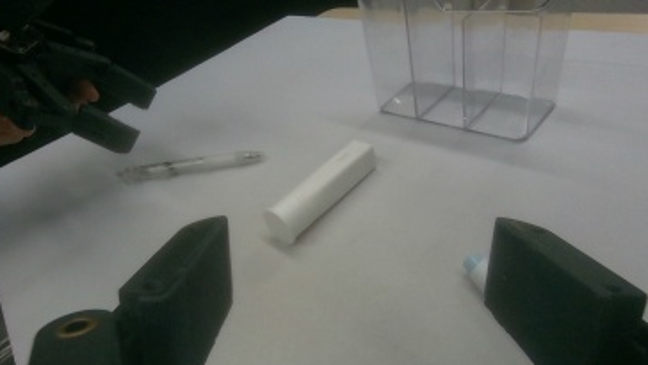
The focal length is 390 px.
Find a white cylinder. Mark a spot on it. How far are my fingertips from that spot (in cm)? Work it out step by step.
Where the fingertips would meet: at (354, 236), depth ≈ 11.2 cm
White cylinder: at (321, 189), depth ≈ 24.7 cm
Forward = object depth - fingertip depth = 24.7 - 11.2 = 13.5 cm
Right of the fingertips ≈ -1.0 cm
Down from the fingertips ≈ -2.2 cm
Distance = sqrt(forward^2 + right^2 + down^2) = sqrt(13.5^2 + (-1.0)^2 + (-2.2)^2) = 13.7 cm
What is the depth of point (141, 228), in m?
0.297
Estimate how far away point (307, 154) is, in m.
0.318
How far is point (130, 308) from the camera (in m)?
0.065
